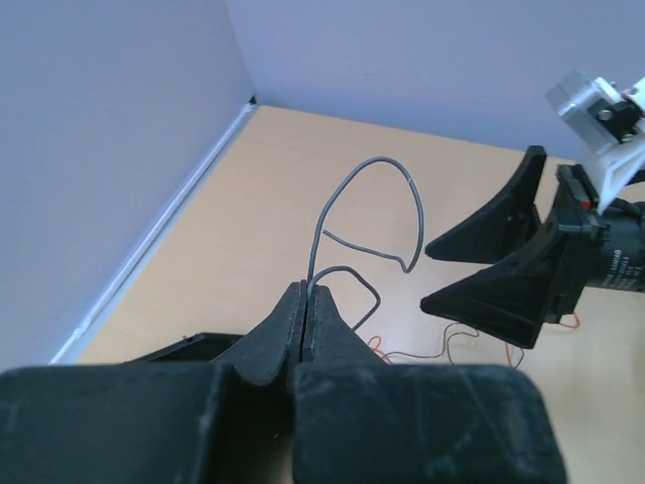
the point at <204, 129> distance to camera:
718 millimeters
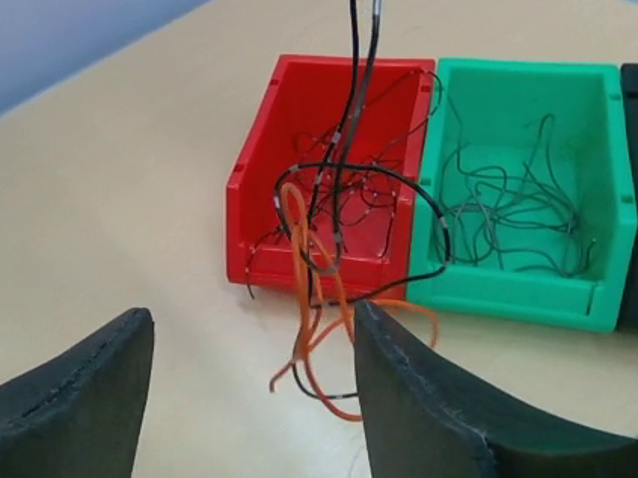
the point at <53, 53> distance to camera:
643 millimeters
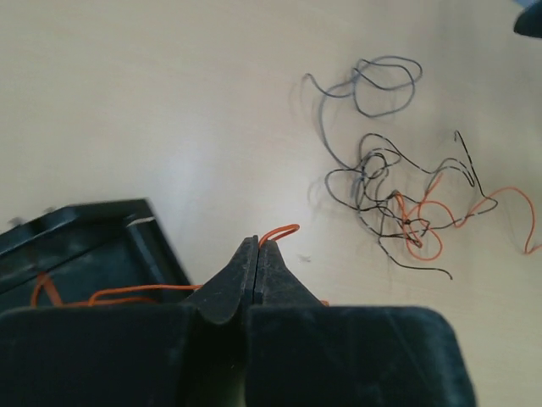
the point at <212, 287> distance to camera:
90 millimeters
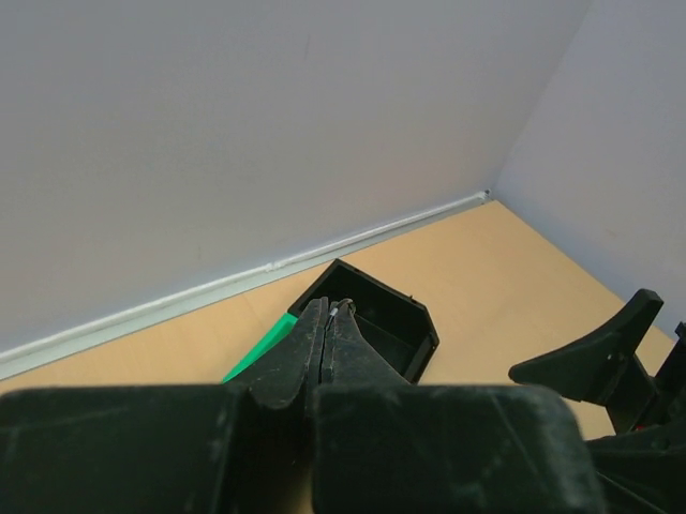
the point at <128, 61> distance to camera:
355 millimeters
